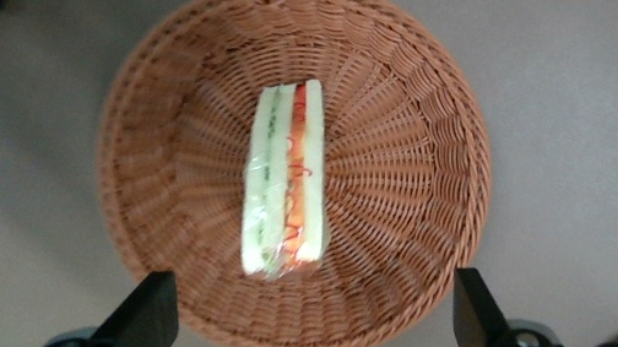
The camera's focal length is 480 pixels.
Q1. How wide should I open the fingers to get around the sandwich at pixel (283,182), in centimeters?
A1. 5.1 cm

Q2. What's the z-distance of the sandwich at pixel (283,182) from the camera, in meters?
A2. 0.305 m

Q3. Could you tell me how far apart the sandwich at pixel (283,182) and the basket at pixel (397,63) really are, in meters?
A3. 0.126 m

